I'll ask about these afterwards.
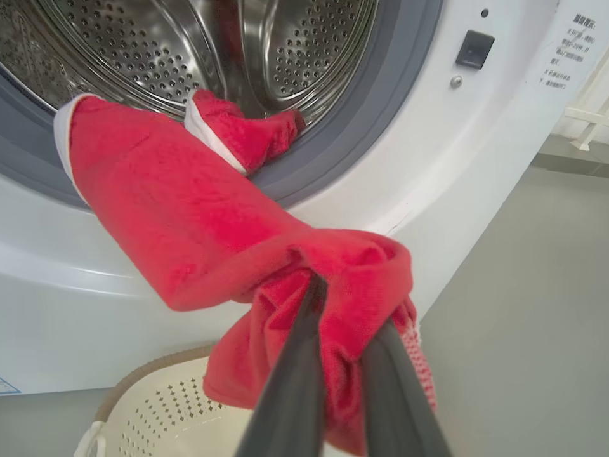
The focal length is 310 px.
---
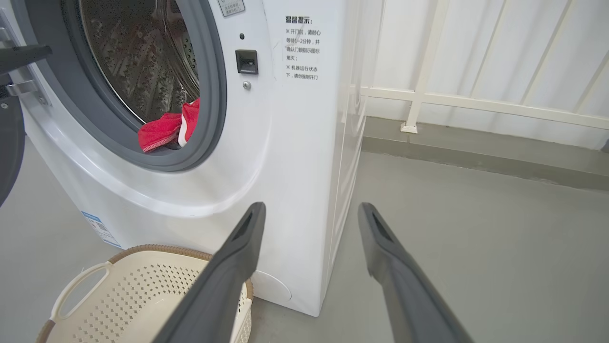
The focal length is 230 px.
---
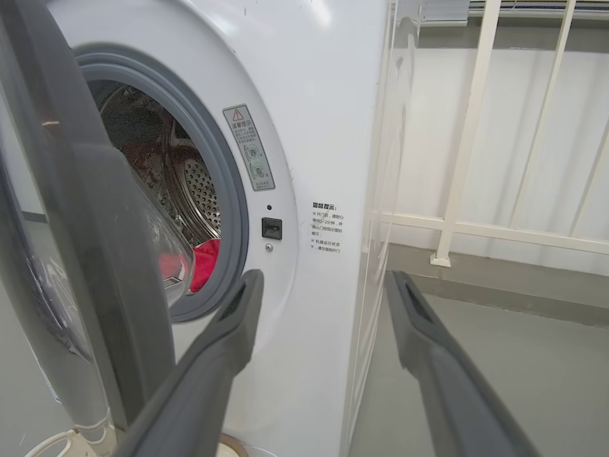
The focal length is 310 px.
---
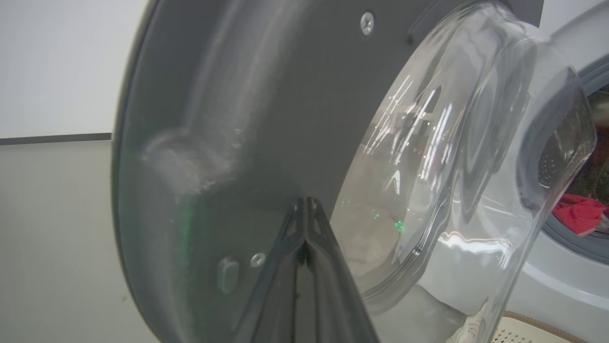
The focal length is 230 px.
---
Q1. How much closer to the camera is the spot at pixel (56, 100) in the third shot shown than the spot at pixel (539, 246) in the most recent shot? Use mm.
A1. 256

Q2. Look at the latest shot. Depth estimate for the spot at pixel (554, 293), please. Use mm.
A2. 400

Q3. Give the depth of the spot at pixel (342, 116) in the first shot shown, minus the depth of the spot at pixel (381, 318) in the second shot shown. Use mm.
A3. -237

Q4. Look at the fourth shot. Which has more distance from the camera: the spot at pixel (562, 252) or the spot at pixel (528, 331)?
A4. spot at pixel (528, 331)

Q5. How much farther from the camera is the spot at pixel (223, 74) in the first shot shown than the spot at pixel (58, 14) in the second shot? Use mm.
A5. 212

